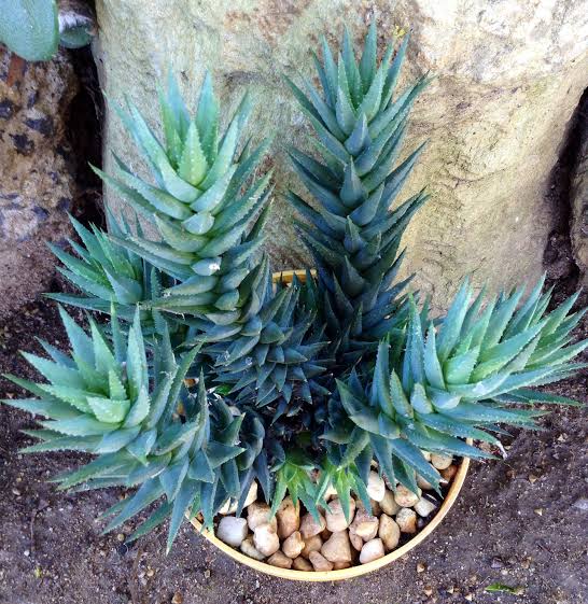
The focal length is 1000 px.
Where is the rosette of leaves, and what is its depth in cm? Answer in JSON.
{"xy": [217, 250], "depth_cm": 66.0}
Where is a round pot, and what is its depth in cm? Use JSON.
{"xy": [359, 567], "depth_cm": 92.9}
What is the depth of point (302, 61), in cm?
86.4
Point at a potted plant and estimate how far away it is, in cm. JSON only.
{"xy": [285, 343], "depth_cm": 78.1}
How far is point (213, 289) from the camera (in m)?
0.692
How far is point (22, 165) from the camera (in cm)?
103.8
